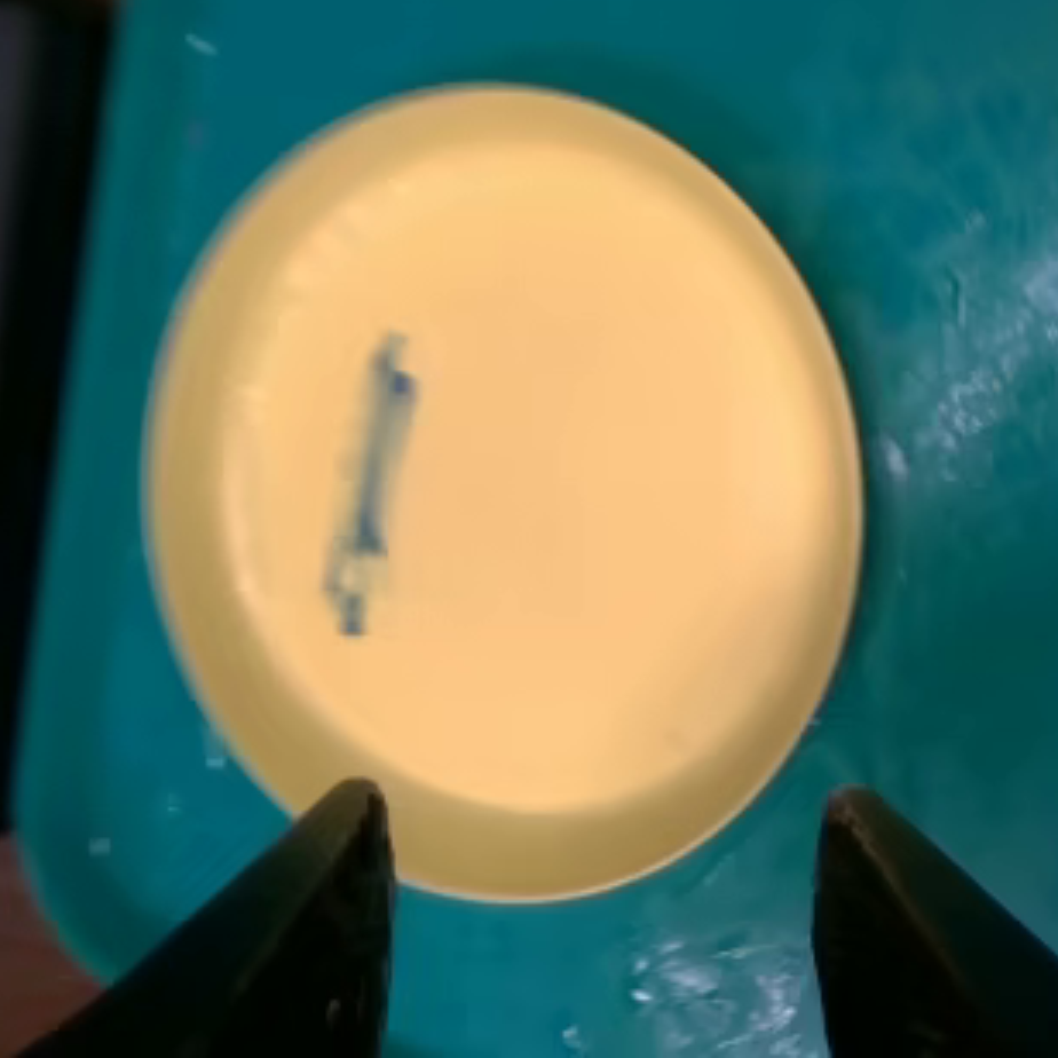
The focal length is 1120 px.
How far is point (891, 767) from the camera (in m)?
0.238
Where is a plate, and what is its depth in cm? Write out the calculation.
Position in the image: (506, 475)
Opposite edges: (503, 87), (503, 901)
Size in the image = 901 - 87 = 814 px
Physical size ≈ 19.3 cm
Depth = focal length · physical size / size in the image = 1120 · 19.3 / 814 = 26.6 cm
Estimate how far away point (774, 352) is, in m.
0.238
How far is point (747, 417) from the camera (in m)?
0.242
